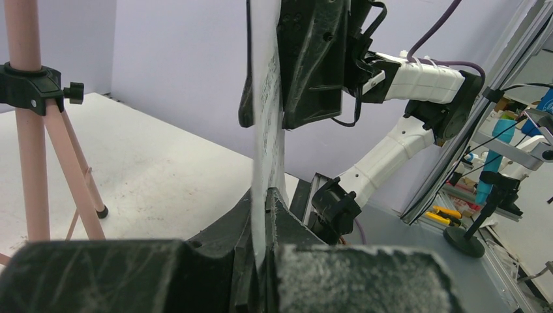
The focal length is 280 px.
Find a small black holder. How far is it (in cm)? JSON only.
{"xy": [462, 239], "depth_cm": 79.9}
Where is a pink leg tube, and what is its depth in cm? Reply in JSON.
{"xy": [60, 138], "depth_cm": 23.9}
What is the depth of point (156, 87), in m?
0.896
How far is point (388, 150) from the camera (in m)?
0.527
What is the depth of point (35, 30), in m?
0.215
